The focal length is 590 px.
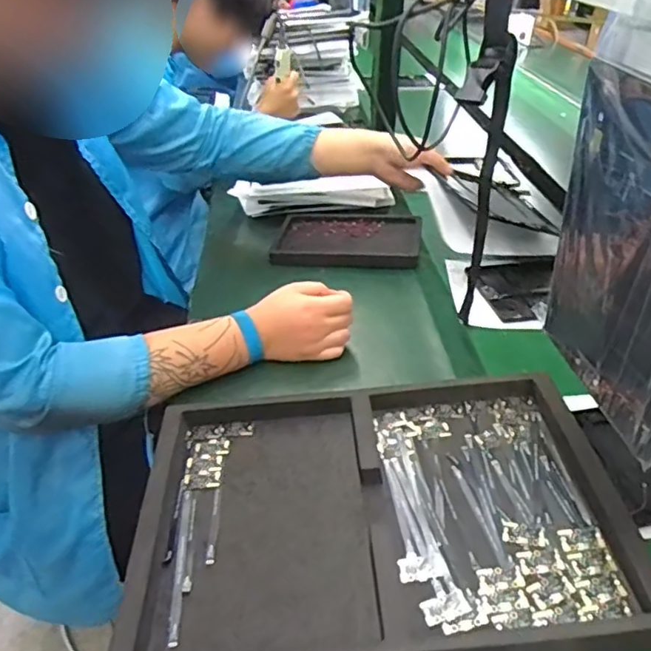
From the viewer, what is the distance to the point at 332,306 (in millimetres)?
741

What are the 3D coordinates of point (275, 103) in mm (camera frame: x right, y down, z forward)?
(-111, -497, 1335)

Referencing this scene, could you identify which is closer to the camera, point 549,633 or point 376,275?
point 549,633

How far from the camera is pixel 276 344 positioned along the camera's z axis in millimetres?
745

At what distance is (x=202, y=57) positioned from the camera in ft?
5.001

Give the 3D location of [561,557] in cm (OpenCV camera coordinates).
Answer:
(20.3, 19.9, 49.5)

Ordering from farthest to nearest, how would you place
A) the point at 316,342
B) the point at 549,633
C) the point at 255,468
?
the point at 316,342 > the point at 255,468 > the point at 549,633

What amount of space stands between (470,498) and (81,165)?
2.048 feet

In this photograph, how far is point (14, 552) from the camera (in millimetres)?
752

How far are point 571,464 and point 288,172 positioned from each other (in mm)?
624

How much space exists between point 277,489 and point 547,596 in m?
0.262

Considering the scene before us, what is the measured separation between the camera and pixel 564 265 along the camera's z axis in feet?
1.573

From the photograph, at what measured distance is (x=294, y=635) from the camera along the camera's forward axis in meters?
0.456

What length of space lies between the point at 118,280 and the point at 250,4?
70.8 centimetres

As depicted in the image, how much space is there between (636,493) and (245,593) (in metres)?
0.387

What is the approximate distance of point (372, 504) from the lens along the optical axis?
0.556 metres

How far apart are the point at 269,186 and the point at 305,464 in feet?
1.988

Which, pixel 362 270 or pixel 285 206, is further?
pixel 285 206

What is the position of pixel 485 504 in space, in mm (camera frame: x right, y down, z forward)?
(152, 170, 547)

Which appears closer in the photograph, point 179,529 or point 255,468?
point 179,529

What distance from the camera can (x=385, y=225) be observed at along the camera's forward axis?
1049 millimetres

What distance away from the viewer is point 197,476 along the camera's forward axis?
1.948 feet

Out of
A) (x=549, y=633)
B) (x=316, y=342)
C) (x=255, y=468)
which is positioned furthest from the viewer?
(x=316, y=342)
